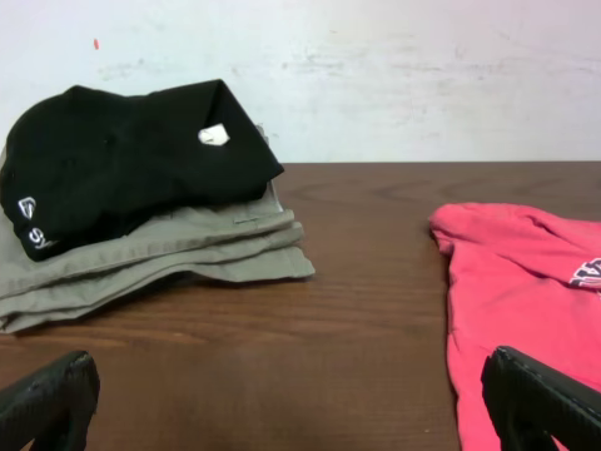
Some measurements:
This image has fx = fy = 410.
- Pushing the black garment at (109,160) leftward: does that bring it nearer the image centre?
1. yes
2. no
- 2
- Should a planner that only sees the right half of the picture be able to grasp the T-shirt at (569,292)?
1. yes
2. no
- 1
